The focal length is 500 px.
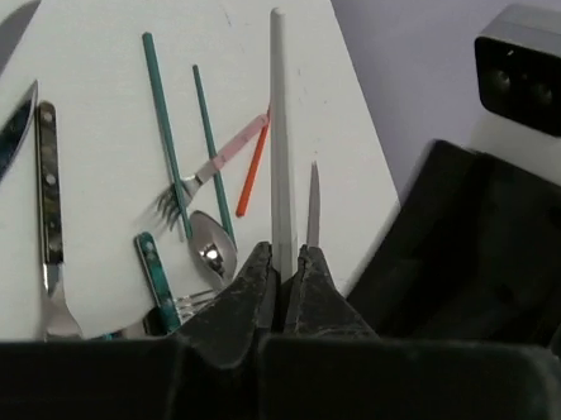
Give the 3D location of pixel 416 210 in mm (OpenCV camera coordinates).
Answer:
(54, 0, 193)

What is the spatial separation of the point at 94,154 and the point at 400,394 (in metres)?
0.382

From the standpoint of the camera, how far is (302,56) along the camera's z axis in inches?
25.74

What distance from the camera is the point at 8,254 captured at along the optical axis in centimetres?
31.7

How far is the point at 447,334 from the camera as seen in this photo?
0.593ft

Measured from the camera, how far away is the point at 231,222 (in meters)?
0.475

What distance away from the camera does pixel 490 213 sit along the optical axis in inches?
7.21

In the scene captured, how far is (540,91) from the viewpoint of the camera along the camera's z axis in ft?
0.574

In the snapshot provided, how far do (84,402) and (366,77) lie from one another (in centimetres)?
84.6

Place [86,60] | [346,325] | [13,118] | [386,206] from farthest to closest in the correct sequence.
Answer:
[386,206] → [86,60] → [13,118] → [346,325]

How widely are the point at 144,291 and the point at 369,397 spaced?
0.374 metres

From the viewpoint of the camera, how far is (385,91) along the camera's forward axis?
81.7cm

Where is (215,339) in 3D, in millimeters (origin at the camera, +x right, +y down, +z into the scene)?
(-10, 21, 80)

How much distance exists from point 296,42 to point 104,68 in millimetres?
316

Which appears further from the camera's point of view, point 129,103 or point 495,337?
point 129,103

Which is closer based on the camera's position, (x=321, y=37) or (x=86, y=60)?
(x=86, y=60)

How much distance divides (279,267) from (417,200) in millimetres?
90

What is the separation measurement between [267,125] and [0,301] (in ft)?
1.079

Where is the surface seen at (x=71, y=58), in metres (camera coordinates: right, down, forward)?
(-0.159, -0.116, 0.384)

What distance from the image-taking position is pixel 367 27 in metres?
0.809

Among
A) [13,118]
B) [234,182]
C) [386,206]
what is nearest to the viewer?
[13,118]

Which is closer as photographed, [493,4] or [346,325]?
[346,325]

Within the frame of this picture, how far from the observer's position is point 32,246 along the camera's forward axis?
33.0cm
